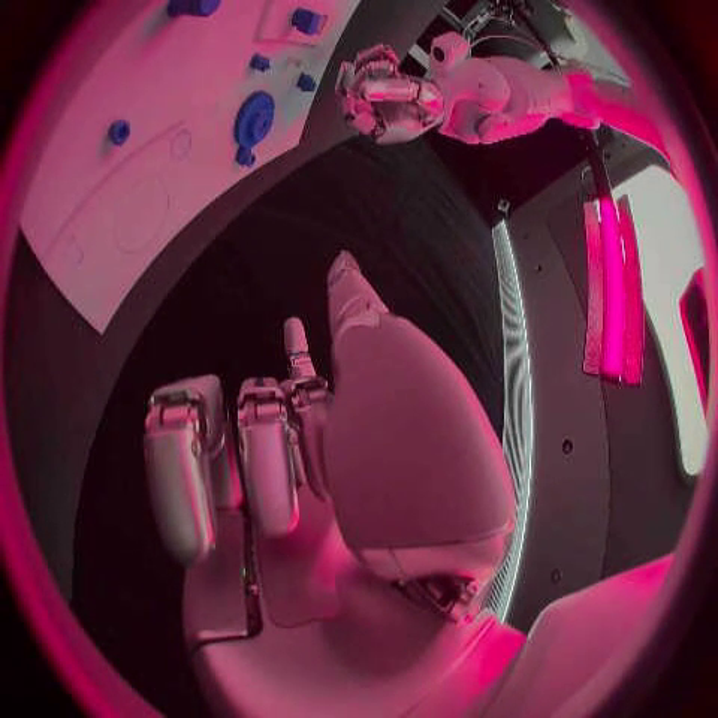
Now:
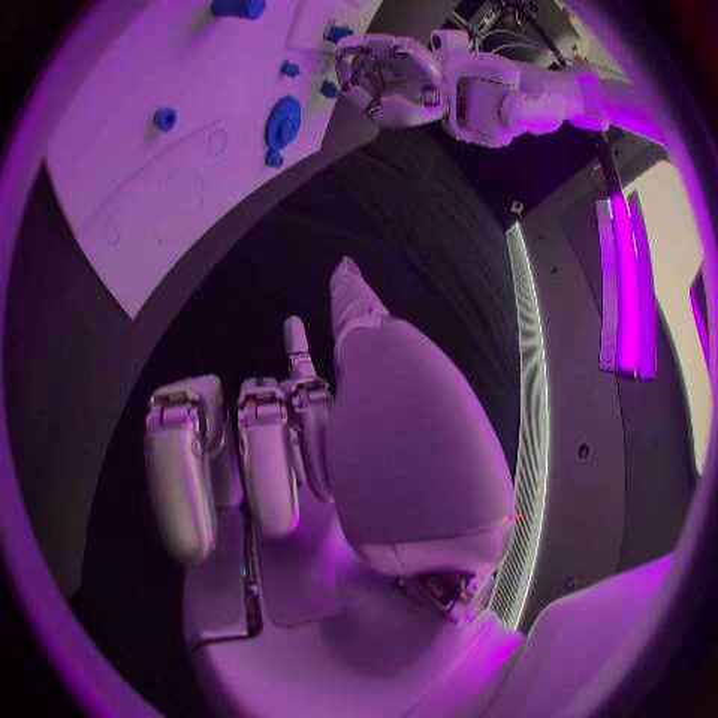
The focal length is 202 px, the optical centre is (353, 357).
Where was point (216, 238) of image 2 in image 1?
[186, 242]
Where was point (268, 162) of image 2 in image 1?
[239, 160]
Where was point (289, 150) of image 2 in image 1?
[262, 147]
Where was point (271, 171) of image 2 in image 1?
[243, 169]
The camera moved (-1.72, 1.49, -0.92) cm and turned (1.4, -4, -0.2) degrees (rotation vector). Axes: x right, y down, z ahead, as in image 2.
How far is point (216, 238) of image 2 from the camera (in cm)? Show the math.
Match in image 1: (186, 242)
Lens distortion: too large to triangulate
Depth ~ 23.5 cm
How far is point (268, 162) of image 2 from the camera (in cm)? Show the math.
Match in image 1: (239, 160)
Lens distortion: too large to triangulate
Depth ~ 21.6 cm
